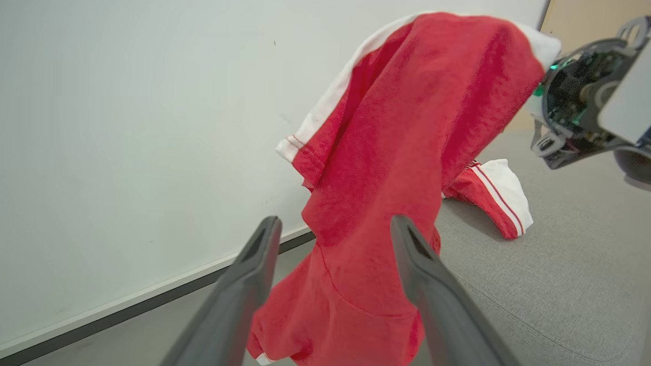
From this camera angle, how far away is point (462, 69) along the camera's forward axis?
0.464ft

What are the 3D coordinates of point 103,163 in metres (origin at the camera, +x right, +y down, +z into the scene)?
(-0.419, -0.037, 0.512)

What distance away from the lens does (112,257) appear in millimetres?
583

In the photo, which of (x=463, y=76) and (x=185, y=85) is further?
(x=185, y=85)

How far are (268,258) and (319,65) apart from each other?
2.322ft

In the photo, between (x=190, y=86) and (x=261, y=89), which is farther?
(x=261, y=89)

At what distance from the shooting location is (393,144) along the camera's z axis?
0.542ft

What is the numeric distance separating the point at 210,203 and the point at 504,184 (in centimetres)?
63.6

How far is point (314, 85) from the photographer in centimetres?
72.9

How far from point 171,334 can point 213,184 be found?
14.83 inches

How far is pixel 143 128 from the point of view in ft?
1.744

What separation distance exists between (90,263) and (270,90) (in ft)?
1.791

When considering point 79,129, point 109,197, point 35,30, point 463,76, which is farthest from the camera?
point 109,197

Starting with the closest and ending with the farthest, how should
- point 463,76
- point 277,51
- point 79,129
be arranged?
point 463,76, point 79,129, point 277,51

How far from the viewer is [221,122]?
2.037 feet

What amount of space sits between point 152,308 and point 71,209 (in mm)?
329

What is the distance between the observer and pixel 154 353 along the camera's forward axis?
0.583 m

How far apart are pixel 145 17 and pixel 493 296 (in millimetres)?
715

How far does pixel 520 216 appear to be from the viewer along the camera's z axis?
436 mm

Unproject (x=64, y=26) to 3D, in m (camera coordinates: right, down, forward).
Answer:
(-0.400, -0.240, 0.414)

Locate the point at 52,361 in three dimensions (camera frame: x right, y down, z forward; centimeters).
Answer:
(-60.6, 39.5, 54.9)

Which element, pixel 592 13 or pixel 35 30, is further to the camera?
pixel 592 13

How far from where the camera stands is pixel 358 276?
17.0cm
